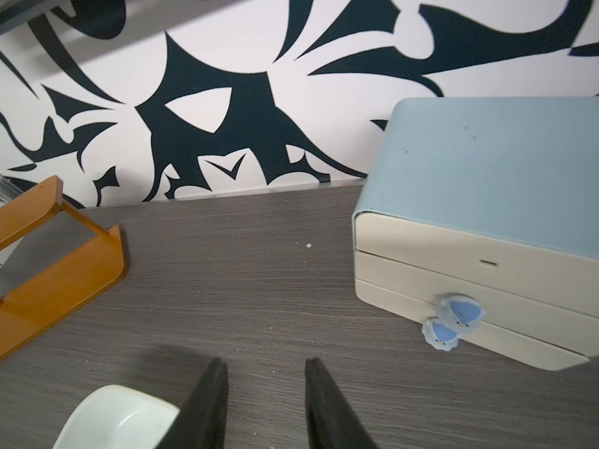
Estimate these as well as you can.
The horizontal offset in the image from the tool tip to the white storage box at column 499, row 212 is 139 mm right.
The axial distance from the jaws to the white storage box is 82 mm.
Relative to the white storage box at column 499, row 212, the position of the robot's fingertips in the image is lower.
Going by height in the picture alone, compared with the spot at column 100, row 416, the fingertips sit higher.
